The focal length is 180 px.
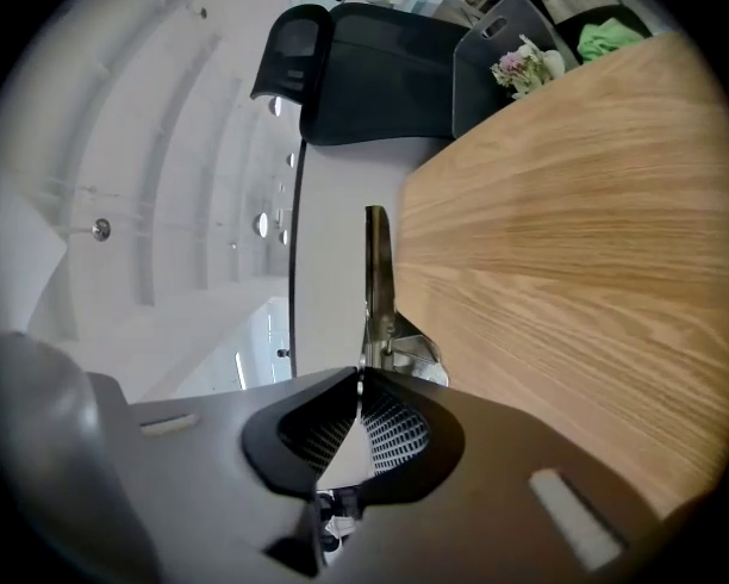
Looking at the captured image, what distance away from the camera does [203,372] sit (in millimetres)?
3121

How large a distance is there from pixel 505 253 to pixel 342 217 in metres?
0.35

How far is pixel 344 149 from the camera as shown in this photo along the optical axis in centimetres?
37.4

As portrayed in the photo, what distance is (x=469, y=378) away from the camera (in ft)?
0.66

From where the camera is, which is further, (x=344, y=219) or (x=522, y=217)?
(x=344, y=219)

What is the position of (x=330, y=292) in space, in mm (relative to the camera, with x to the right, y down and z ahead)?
(-83, 2, 437)

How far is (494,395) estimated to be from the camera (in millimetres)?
161

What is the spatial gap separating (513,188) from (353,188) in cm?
35.0

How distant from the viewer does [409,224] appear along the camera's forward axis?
377 millimetres

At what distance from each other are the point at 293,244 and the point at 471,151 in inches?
15.27

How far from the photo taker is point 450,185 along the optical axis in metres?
0.24

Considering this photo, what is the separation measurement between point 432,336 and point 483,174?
0.25 m

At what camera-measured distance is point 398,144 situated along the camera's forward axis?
1.295 feet

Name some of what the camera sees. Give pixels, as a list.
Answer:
- clip [378,284]

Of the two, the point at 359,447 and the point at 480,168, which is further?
the point at 359,447

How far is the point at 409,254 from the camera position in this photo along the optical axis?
1.235 ft

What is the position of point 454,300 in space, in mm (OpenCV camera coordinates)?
(128, 13, 241)

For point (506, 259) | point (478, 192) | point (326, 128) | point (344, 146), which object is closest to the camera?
point (506, 259)
